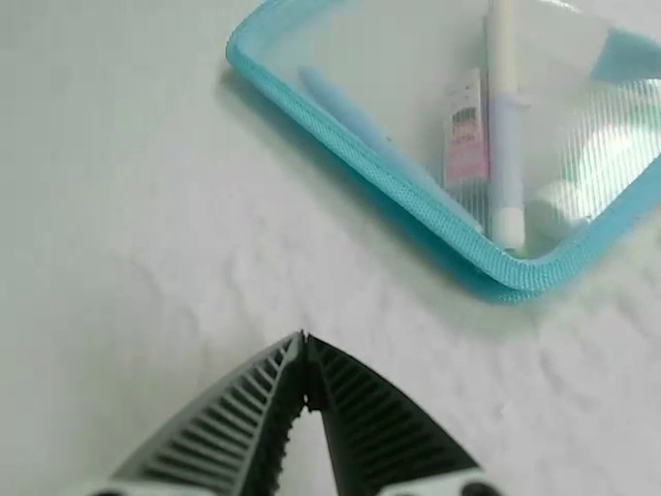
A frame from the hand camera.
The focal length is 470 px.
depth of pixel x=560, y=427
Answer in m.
0.149
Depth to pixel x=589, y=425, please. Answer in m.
0.148
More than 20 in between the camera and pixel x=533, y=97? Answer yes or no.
No.
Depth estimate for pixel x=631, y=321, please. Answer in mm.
160
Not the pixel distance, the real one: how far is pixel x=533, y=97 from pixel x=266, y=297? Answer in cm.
15.1
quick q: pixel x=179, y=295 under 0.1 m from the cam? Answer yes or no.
No.
